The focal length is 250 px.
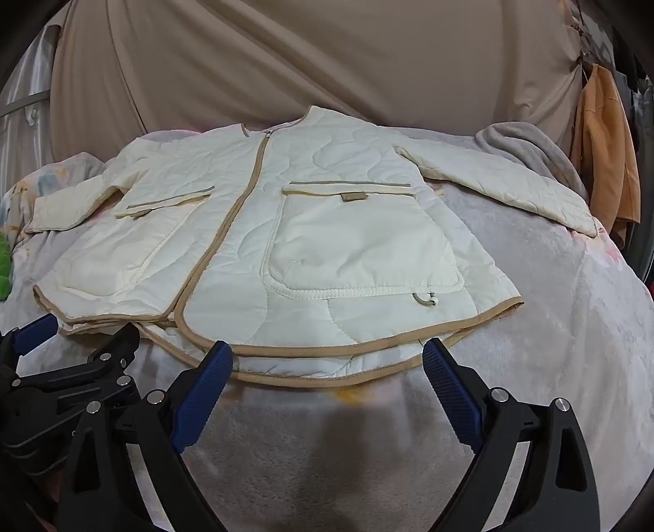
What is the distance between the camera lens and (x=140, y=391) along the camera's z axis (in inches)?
4.61

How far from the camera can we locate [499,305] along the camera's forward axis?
0.13m

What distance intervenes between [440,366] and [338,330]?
51 mm

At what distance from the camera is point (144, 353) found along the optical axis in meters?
0.14

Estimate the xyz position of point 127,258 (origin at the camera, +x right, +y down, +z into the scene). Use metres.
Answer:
(-0.167, -0.017, 0.163)

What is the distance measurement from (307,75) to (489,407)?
2.088 ft

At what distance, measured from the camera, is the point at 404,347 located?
0.12 meters

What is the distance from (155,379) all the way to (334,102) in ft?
2.05

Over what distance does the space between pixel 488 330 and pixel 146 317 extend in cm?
22.8

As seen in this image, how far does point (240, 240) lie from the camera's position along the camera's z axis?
18.1 centimetres

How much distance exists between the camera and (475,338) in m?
0.15

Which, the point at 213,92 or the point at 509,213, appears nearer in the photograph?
the point at 509,213

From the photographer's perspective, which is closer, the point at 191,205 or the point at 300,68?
the point at 191,205

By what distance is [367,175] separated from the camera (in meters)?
0.27

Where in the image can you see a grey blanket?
(527, 143)

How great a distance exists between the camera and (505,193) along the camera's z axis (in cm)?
27.1

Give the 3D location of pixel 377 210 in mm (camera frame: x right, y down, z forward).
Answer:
(39, -55, 195)

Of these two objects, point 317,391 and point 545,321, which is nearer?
point 317,391
